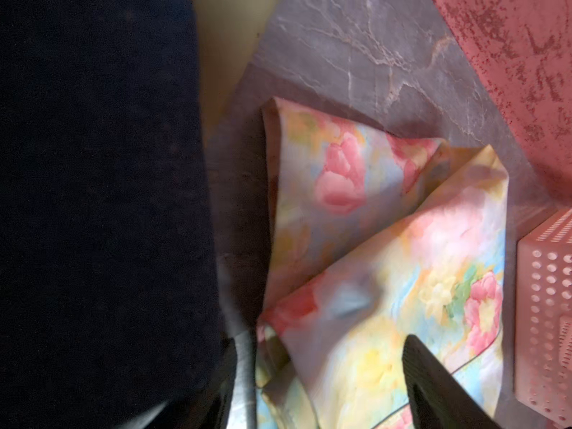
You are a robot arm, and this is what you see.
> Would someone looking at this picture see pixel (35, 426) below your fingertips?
Yes.
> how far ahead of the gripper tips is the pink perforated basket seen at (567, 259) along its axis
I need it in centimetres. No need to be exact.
18 cm.
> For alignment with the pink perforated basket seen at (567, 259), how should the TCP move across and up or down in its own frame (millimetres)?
Right: 307 mm, then down: 96 mm.
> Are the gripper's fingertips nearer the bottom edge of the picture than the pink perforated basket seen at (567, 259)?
Yes.
